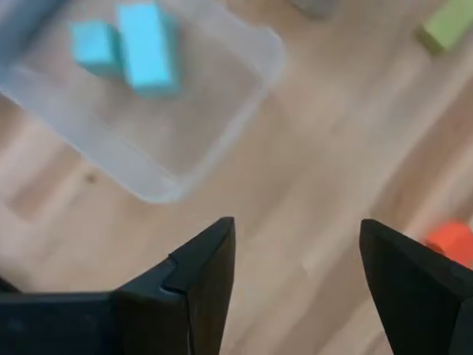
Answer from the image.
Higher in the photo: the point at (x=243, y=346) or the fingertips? the fingertips
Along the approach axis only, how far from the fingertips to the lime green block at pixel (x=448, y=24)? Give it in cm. 21.5
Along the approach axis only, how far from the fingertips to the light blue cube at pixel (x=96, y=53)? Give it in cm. 16.1
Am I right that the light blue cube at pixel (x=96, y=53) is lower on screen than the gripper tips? no
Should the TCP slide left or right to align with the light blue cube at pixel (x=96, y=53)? left
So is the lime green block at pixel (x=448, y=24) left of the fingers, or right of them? right
